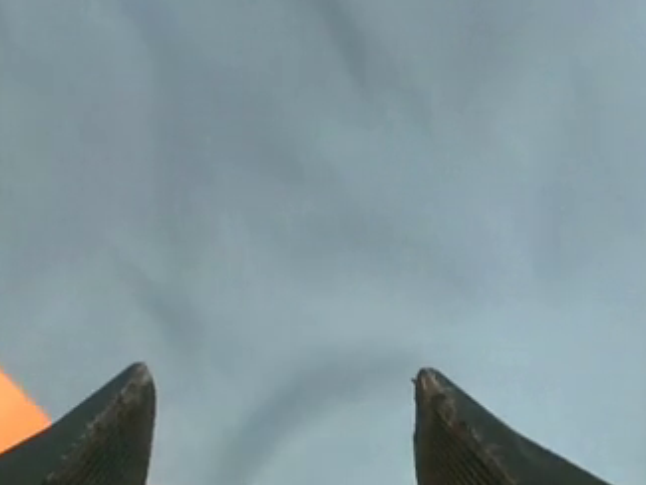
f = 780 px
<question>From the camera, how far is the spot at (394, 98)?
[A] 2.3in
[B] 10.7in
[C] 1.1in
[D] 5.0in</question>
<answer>[B]</answer>
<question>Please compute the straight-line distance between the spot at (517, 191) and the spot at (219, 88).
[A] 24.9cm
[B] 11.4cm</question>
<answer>[B]</answer>
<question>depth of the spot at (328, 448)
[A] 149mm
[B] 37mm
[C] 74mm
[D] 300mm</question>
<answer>[D]</answer>
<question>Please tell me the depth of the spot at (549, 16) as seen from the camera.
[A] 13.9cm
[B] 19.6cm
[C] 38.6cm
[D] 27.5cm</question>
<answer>[D]</answer>
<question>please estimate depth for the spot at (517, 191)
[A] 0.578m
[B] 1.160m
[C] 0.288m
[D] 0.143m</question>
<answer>[C]</answer>
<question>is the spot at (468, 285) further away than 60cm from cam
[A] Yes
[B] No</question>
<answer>[B]</answer>
